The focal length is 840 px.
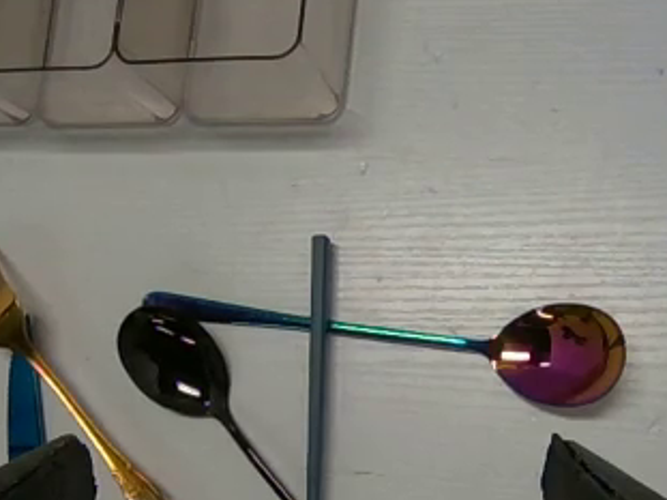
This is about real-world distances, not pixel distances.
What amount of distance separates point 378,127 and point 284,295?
8.2 centimetres

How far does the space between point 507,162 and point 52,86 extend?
220 millimetres

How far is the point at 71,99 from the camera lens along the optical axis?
41.8 centimetres

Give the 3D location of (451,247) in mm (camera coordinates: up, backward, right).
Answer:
(0, -348, 49)

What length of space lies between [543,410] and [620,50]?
14.9cm

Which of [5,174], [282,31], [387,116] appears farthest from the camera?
[5,174]

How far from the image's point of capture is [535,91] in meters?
0.35

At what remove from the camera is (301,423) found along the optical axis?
0.35m

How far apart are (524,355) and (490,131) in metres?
0.10

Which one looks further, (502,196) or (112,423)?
(112,423)

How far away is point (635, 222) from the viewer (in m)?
0.33

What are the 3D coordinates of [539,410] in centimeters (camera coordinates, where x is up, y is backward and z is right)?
(-6.3, -32.1, 8.0)

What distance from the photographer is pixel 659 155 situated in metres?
0.33

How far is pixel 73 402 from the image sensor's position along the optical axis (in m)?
0.38

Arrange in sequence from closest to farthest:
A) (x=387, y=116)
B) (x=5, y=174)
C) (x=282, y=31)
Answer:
(x=387, y=116)
(x=282, y=31)
(x=5, y=174)

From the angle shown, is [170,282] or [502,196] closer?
[502,196]

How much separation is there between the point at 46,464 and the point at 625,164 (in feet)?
0.89

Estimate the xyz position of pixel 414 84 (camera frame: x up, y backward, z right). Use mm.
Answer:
(70, -371, 35)

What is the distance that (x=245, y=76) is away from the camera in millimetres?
347

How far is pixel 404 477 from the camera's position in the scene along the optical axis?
330 mm

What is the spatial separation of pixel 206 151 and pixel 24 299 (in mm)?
112

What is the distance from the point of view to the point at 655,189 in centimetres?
33.0
